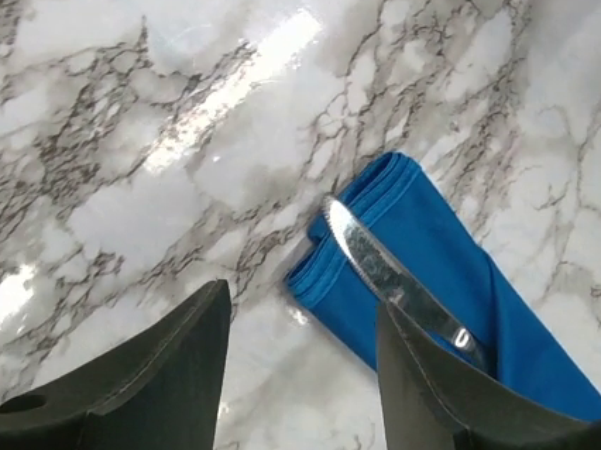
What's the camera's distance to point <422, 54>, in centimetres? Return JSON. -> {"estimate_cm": 31.3}
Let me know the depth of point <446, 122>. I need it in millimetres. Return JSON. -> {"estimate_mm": 317}
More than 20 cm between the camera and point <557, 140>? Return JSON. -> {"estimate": true}
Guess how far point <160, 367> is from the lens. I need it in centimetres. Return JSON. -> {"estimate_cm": 9.5}
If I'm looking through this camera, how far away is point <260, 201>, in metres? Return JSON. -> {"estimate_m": 0.274}
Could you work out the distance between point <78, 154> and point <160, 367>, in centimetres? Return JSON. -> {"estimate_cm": 17.6}
